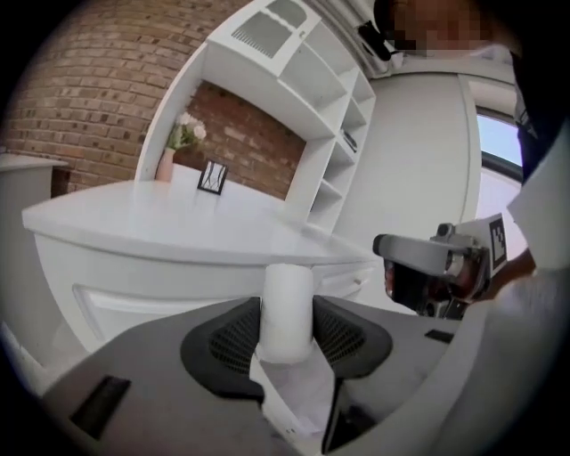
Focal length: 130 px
The camera is separated from the spot at <297, 132> by 28.7 in.
The range from the camera to the spot at <275, 151> is 31.3 in.
From the spot at <275, 151> to the spot at <242, 118> it is 11.2 in.
In this image, the depth of the spot at <242, 118> is roughly 23.8 in.
Of the spot at <342, 142> and the spot at <206, 303>, the more remote from the camera is the spot at <342, 142>.
The camera is separated from the spot at <274, 150> by 31.0 in.
